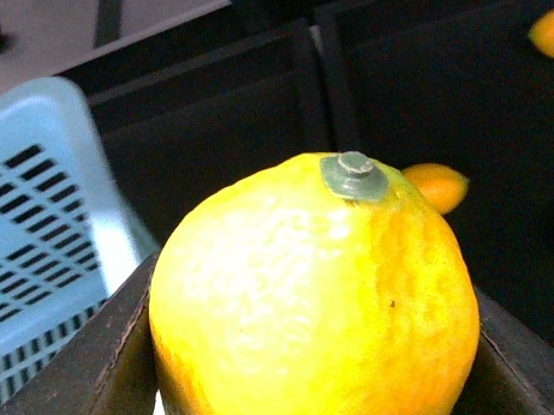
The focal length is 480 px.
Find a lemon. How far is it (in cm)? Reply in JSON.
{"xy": [316, 302], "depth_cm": 6.2}
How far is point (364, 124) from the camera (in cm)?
62.0
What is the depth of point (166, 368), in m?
0.076
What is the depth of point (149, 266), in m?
0.088
